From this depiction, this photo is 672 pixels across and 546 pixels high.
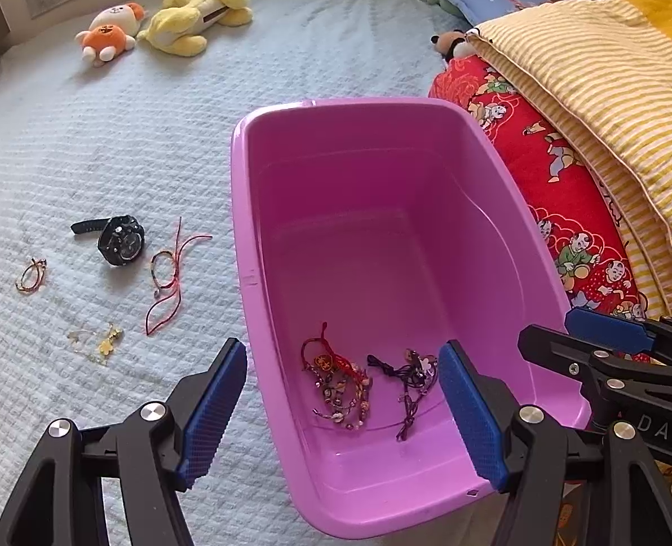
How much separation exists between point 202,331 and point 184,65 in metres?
0.533

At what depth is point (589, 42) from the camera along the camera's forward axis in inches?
9.93

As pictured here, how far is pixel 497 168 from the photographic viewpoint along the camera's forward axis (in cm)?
29.7

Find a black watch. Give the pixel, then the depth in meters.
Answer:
(120, 239), 0.368 meters

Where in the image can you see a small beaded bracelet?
[30,276]

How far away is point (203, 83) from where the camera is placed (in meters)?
0.536

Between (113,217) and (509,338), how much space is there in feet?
1.750

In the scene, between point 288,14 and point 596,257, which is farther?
point 288,14

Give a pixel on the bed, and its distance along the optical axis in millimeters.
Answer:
(61, 149), 453 millimeters

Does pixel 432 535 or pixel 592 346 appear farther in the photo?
pixel 432 535

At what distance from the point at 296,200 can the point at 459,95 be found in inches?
10.58

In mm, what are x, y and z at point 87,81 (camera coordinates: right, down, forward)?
(-549, -407, 521)

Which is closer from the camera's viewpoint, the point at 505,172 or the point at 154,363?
the point at 505,172

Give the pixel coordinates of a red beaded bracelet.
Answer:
[337,380]

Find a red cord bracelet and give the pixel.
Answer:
(171, 273)

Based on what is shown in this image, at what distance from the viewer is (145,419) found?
3.04 inches

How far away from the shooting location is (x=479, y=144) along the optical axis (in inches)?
12.26

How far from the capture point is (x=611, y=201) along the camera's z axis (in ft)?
0.827

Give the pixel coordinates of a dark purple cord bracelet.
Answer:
[407,377]

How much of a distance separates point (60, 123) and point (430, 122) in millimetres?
678

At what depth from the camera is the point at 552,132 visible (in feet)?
1.013

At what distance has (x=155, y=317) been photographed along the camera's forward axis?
0.382m

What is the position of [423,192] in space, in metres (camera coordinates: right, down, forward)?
(0.113, -0.104, 0.429)
